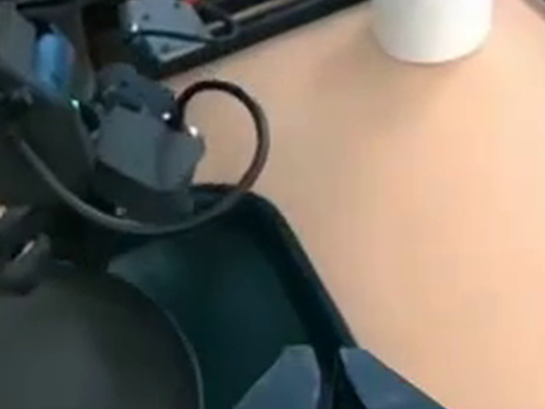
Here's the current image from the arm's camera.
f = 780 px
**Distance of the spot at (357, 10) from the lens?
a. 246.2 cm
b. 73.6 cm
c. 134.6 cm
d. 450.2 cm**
b. 73.6 cm

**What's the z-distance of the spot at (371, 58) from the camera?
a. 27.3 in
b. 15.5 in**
a. 27.3 in

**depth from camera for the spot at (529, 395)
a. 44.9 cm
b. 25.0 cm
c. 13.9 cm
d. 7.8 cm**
a. 44.9 cm

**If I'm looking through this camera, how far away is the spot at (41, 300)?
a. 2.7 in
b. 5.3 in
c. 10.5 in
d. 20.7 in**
d. 20.7 in

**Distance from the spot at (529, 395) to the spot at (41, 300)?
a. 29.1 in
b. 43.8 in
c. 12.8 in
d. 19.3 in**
c. 12.8 in

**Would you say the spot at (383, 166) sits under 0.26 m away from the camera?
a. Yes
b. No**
b. No

